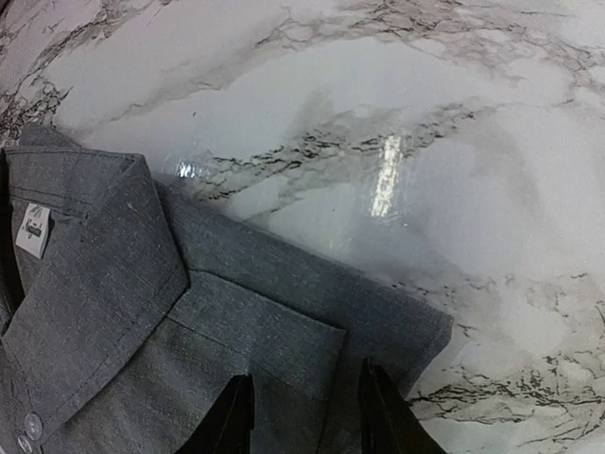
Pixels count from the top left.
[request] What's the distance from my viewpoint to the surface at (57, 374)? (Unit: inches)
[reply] 3.7 in
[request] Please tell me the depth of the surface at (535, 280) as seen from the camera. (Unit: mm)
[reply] 93 mm
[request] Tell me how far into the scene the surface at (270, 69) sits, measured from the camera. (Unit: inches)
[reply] 4.9 in
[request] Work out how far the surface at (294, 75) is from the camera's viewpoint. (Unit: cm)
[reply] 12.2 cm
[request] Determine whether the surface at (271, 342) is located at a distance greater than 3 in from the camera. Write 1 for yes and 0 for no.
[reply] 1
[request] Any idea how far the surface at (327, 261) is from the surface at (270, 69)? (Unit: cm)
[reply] 8.2 cm
